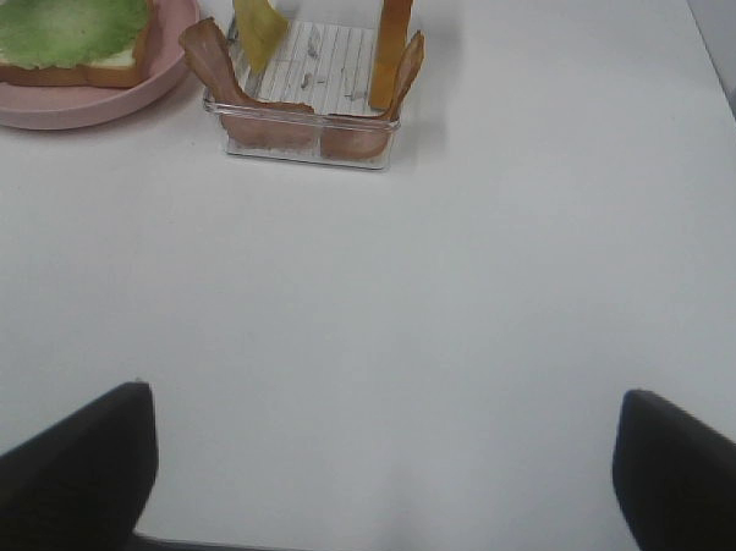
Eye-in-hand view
<question>What is the two-direction offset between the gripper axis and the pink plate at pixel column 42, row 109?</question>
<answer>Left 229 millimeters; up 25 millimeters.</answer>
<question>Suppose you drive the end effector forward by 750 millimeters. Would you still come up short of the pink plate at pixel column 42, row 109?</question>
<answer>Nope.</answer>
